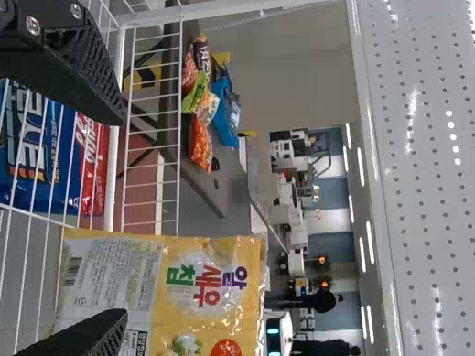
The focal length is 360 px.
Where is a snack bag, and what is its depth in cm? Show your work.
Location: (189, 291)
Endpoints: (58, 313), (262, 323)
Size in the image = √((262 − 58)² + (323 − 313)²) = 204 px
True size ≈ 20.6 cm
Depth = focal length × true size ÷ size in the image = 360 × 20.6 ÷ 204 = 36.4 cm
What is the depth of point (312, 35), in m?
1.869
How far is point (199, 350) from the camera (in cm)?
37.1
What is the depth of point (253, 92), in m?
2.224
